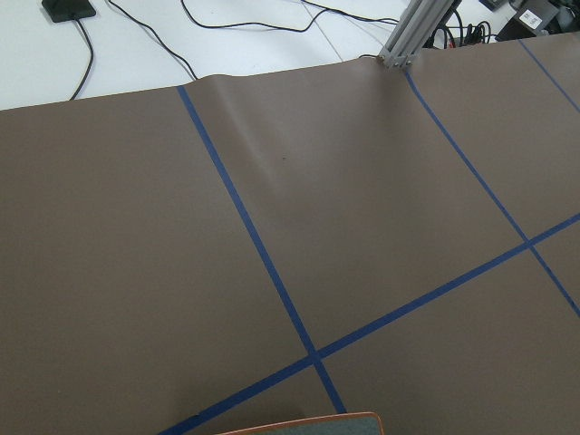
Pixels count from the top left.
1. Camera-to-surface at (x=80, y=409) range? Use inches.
The distance between the lens and the surface at (x=80, y=409) is 14.6 inches.
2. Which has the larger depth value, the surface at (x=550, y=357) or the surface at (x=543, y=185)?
Given the surface at (x=550, y=357) and the surface at (x=543, y=185), the farther one from the lens is the surface at (x=543, y=185).
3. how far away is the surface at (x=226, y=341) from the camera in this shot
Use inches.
Relative to the camera, the surface at (x=226, y=341) sits at a depth of 17.2 inches.
